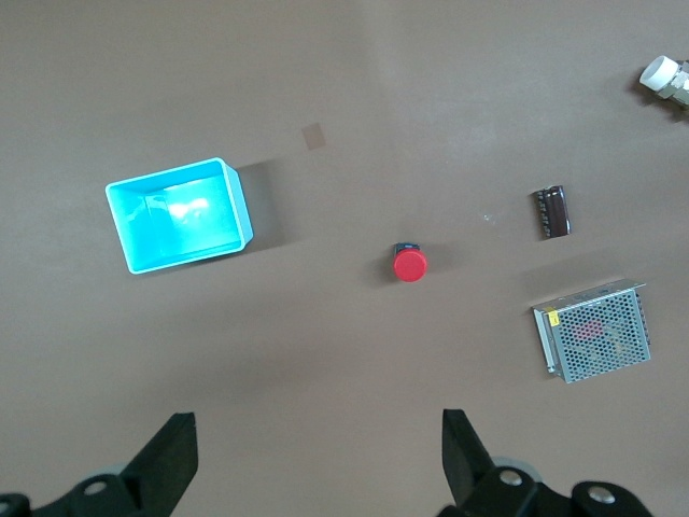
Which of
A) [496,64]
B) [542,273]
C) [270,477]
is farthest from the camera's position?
[270,477]

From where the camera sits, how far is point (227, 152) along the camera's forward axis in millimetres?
536

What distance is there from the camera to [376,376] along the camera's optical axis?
57.3 cm

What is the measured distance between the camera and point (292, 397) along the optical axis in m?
0.581

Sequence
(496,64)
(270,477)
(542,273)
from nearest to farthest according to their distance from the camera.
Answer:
(496,64) → (542,273) → (270,477)

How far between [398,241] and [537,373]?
0.861 ft

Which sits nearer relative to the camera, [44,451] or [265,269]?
[265,269]

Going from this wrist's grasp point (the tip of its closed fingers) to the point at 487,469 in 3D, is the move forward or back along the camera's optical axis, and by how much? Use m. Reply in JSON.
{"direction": "back", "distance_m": 0.051}

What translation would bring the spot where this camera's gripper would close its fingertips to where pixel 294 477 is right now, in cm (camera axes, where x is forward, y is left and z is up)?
(43.5, 6.7, -24.7)

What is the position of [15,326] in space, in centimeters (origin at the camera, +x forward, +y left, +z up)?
(57.9, 46.5, -8.9)

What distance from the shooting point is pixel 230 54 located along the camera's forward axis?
1.703 feet

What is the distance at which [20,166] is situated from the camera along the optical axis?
0.547 meters

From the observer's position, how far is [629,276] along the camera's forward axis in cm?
54.3

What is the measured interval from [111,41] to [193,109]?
13.1 cm

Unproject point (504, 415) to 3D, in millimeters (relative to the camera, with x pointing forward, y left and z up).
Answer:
(576, -217, -211)

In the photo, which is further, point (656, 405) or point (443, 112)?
point (656, 405)

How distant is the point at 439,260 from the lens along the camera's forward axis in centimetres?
54.8

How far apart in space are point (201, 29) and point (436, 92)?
303 millimetres

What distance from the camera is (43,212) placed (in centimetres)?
55.5

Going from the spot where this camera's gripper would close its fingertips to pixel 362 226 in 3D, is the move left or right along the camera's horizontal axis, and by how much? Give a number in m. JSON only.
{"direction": "right", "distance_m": 0.029}

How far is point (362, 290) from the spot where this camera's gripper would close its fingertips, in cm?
39.5

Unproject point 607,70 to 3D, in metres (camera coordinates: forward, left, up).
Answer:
(0.508, -0.319, 0.237)

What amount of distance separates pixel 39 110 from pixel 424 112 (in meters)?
0.496

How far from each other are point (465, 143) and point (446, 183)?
5.5 centimetres

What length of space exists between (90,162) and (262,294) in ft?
0.929

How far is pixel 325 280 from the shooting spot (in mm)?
557

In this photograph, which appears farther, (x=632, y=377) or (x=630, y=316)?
(x=632, y=377)
